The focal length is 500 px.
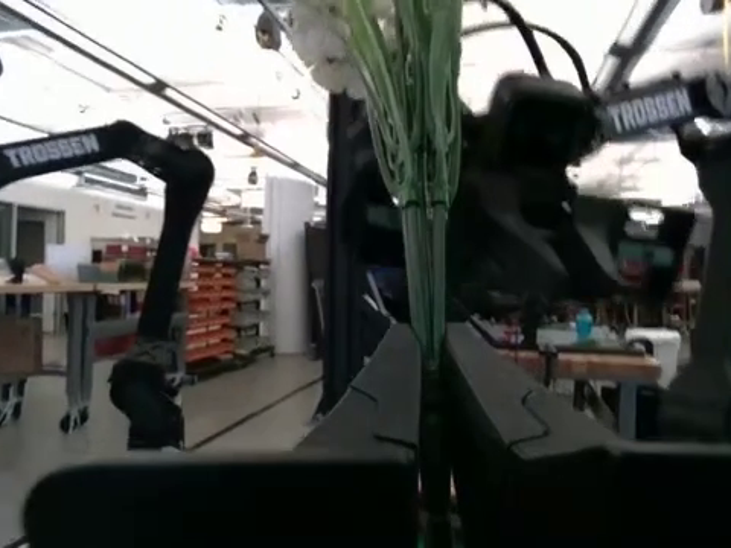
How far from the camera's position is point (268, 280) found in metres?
4.982

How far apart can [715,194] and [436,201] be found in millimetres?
468

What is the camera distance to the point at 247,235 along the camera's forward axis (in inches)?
190.55

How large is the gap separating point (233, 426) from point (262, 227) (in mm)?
2232

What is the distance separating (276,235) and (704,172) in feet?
15.414

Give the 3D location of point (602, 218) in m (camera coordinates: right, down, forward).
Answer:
(0.125, -0.029, 0.256)

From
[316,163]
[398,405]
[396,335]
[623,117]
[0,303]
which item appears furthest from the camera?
[316,163]

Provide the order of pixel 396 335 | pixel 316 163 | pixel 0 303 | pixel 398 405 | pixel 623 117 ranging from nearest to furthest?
pixel 398 405 < pixel 396 335 < pixel 623 117 < pixel 0 303 < pixel 316 163

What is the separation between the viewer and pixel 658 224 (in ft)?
0.900

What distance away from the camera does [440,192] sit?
0.105 metres

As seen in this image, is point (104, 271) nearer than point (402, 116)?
No

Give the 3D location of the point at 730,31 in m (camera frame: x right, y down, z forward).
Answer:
(2.590, -1.724, 3.390)

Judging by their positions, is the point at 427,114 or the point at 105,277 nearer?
the point at 427,114

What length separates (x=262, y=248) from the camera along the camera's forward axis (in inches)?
194.52

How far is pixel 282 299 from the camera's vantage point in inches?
198.93

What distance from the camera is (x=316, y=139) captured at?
4.915 metres

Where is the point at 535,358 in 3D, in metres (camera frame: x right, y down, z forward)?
(0.560, 0.278, 1.609)

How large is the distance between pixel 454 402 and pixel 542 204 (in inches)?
7.36

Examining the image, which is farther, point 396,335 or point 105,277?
point 105,277

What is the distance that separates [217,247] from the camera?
15.241 ft

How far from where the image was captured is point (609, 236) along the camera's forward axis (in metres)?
0.259

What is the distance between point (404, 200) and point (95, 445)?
3.481 m

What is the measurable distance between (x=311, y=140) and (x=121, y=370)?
456.3 cm
